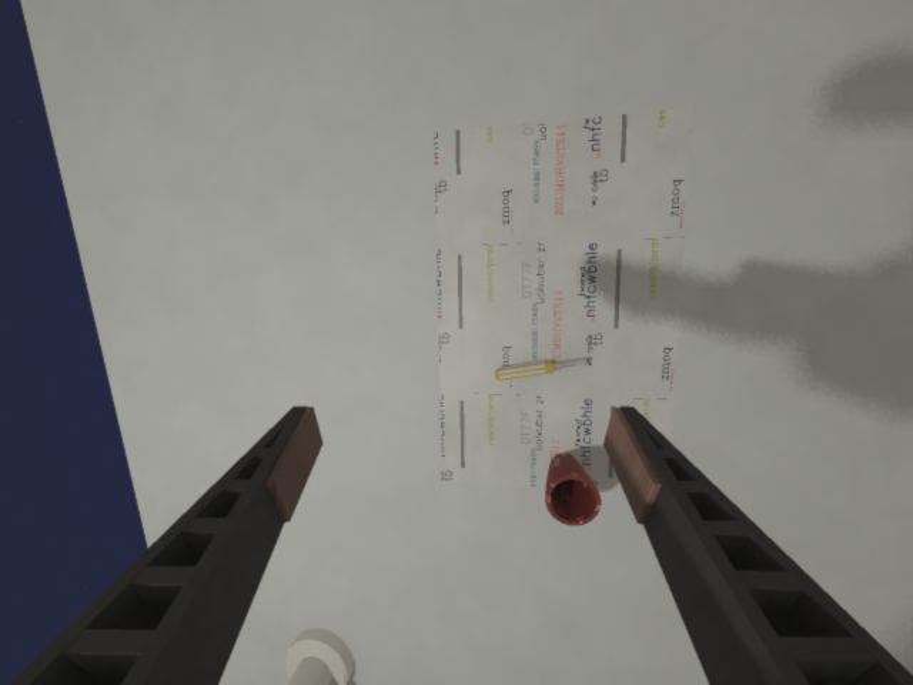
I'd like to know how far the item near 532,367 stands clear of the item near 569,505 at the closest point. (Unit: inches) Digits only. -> 4
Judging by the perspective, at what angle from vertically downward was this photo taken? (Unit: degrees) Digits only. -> 13
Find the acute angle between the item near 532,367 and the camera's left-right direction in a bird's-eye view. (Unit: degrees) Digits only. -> 11
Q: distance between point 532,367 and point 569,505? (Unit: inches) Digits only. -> 6
